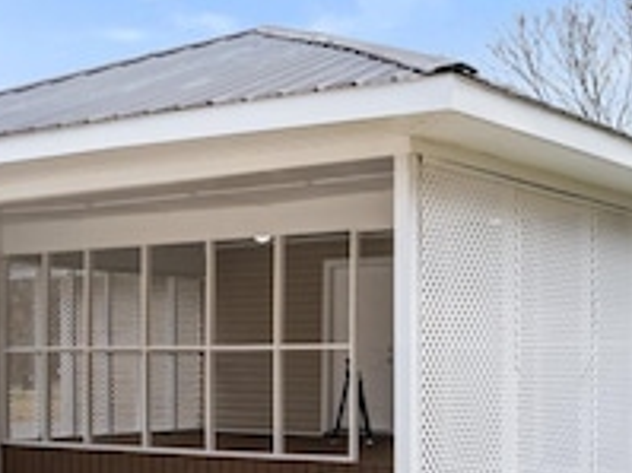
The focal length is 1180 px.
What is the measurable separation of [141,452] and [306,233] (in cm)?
243

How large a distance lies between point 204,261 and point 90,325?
118 cm

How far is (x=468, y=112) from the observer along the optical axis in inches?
204

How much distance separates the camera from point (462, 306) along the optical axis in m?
6.02

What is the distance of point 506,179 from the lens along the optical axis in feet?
21.2

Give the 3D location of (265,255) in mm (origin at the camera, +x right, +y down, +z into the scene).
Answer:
(-509, 200, 11716)

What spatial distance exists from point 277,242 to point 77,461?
9.37 ft

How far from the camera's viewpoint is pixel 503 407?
6.32m

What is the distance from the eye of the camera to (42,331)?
10762 millimetres

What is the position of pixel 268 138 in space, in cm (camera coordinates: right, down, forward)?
(-24, -47, 584)

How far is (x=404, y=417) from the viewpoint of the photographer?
5.59 metres

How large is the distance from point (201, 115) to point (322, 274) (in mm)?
5755

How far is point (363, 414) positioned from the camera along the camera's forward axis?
11.0 metres

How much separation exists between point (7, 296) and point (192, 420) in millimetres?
2080

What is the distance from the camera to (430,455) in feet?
18.7

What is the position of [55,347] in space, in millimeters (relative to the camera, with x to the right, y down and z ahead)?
(-2387, 1019, 10690)

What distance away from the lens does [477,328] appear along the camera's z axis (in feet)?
20.1
